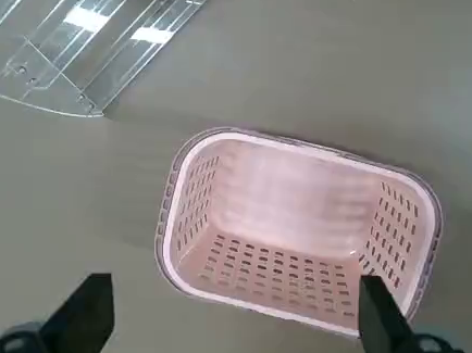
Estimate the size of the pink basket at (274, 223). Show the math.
Real span ≈ 29.8 cm
Opposite edges: (164, 197), (431, 265)
Span in the image = √((431 − 164)² + (265 − 197)²) = 276 px
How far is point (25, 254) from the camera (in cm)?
66.1
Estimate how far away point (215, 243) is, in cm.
59.2
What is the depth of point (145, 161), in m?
0.634
